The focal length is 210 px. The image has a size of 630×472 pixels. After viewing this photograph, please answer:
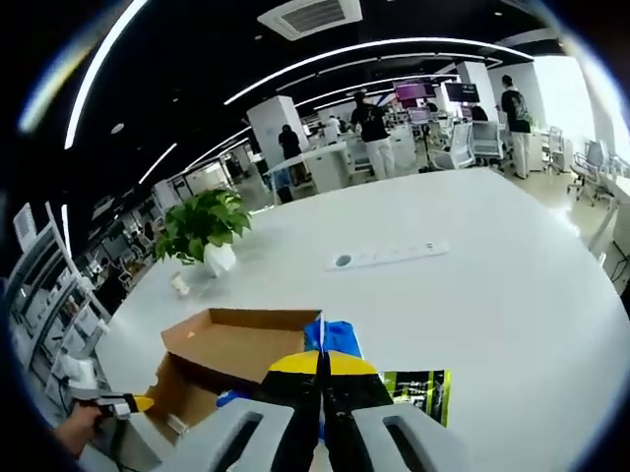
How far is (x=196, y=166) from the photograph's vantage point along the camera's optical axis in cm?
506.1

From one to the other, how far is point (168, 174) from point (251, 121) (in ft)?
9.93

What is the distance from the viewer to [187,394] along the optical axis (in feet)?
0.95

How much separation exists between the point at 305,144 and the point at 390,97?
2.96 metres

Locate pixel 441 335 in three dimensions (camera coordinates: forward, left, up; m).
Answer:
(0.267, -0.183, -0.127)

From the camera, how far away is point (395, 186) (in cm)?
82.3

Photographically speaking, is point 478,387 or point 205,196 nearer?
point 478,387

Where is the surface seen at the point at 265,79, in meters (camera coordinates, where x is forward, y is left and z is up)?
(2.820, 1.109, 3.347)

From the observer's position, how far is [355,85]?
4.62 meters

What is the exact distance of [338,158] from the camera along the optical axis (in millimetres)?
2979

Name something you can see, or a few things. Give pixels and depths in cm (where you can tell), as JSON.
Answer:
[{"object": "white power strip", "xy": [384, 256], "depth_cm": 47.7}, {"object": "blue tissue packet", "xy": [331, 336]}]

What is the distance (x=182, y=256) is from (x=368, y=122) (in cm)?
256.4

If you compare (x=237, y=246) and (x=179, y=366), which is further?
(x=237, y=246)

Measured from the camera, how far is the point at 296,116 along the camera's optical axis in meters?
4.92

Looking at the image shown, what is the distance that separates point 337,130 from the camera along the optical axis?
4.90 meters

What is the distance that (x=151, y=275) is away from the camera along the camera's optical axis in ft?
3.64

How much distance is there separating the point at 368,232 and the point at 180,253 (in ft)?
1.98

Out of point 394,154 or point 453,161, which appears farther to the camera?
point 394,154
